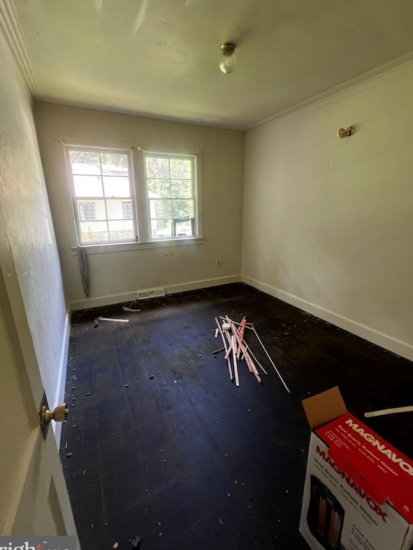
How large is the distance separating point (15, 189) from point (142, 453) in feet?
5.65

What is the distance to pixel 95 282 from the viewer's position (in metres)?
3.35

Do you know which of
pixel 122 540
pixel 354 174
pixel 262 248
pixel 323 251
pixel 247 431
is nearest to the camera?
pixel 122 540

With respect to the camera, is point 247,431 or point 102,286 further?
point 102,286

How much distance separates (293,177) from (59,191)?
9.79 feet

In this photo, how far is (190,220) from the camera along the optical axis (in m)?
3.89

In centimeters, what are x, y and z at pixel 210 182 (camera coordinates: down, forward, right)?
(-150, 383, 7)

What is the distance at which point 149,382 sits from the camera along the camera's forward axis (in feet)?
6.66

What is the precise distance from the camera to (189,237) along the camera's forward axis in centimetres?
390

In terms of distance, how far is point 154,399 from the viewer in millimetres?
1861

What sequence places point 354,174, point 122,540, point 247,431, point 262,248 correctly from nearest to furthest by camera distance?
point 122,540, point 247,431, point 354,174, point 262,248

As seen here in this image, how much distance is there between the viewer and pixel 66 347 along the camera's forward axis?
2.42 meters

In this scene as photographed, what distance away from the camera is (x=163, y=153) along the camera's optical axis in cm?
340

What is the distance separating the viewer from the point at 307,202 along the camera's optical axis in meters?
3.03

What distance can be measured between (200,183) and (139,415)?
125 inches

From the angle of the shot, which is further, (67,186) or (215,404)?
(67,186)

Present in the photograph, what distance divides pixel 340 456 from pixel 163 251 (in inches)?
129

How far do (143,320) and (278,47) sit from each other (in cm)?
296

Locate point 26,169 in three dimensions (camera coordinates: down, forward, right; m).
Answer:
(-0.77, 1.72, -1.32)

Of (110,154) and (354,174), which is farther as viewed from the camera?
(110,154)

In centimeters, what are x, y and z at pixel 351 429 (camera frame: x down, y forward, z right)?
(58, 93, 55)

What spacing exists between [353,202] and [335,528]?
2564 mm

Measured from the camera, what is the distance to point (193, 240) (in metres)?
3.93
